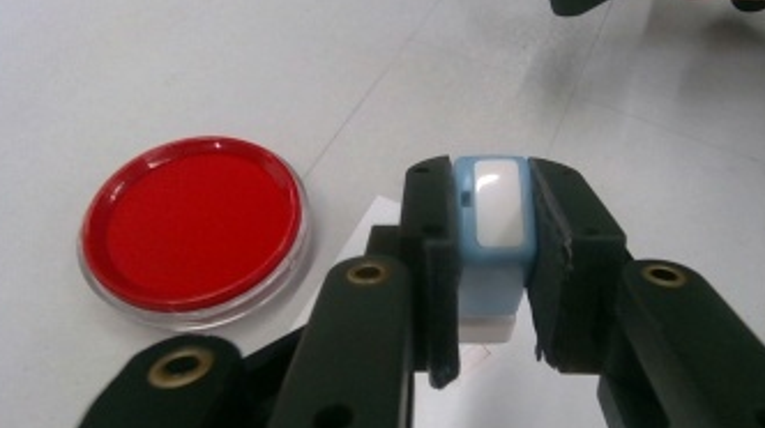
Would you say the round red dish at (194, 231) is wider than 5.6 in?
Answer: no
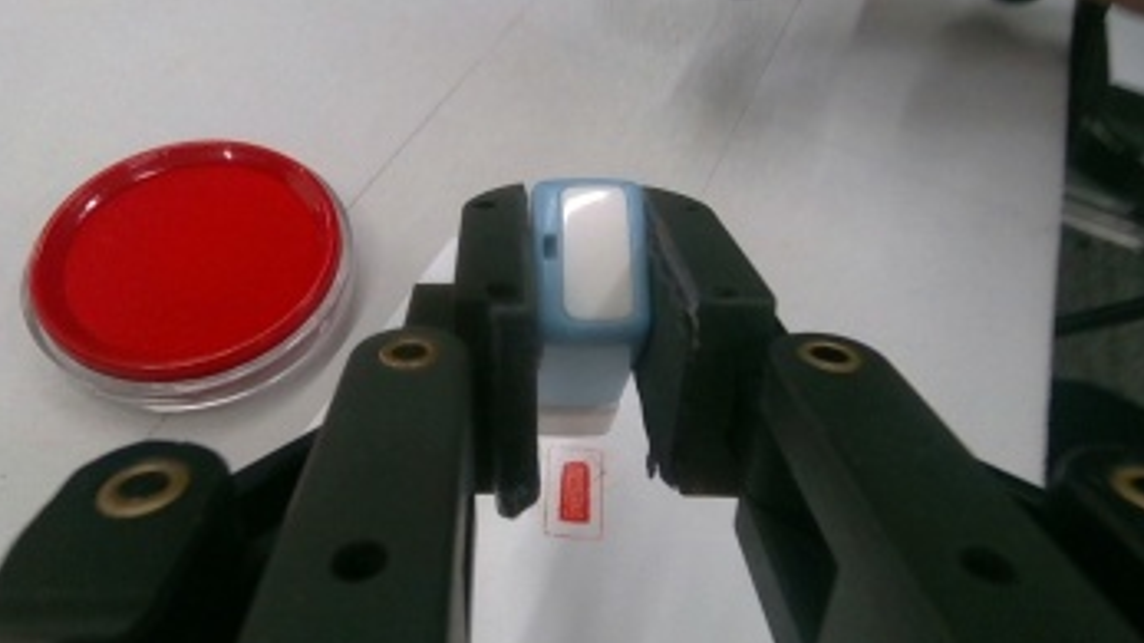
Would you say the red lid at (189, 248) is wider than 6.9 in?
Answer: no
